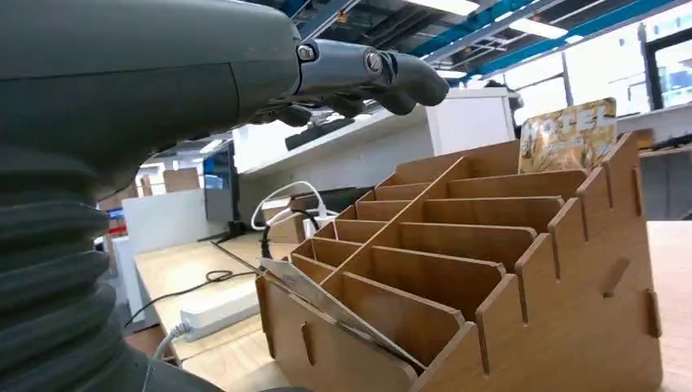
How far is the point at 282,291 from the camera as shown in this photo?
23.2cm

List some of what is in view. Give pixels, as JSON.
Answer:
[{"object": "pale card", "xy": [326, 306]}, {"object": "printed card", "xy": [569, 135]}]
